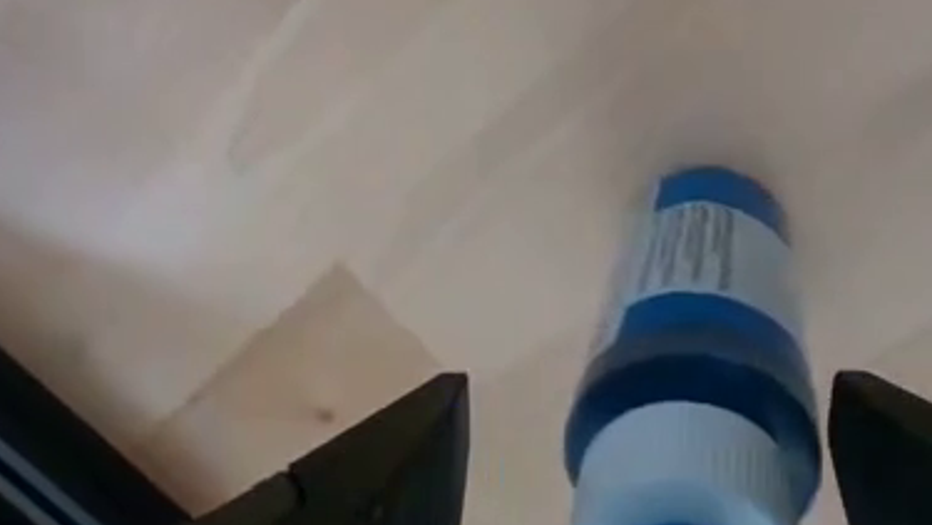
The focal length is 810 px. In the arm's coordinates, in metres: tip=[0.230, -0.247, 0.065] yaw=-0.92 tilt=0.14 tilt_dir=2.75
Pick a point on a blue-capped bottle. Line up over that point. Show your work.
Blue-capped bottle: pixel (689, 429)
Going straight down, the gripper lands at: (626, 407)
Error right in the picture ~ 0.008 m
Error up in the picture ~ 0.005 m, after correcting for the viewing angle (in raw pixels, the point is below the landing spot)
Picture right, in the arm's axes = (cos(yaw), sin(yaw)) = (cos(-0.92), sin(-0.92)) = (0.606, -0.796)
Picture up, in the arm's axes = (-sin(yaw), cos(yaw)) = (0.796, 0.606)
Move = error right * picture right + error up * picture up = 0.008 * (0.606, -0.796) + 0.005 * (0.796, 0.606) = (0.009, -0.003) m
Goal = tip + move = (0.230, -0.247) + (0.009, -0.003) = (0.239, -0.250) m
Distance to move = sqrt(0.009**2 + (-0.003)**2) = 0.009 m
Already lined up (within 0.02 m)? 0.009 < 0.02, so yes
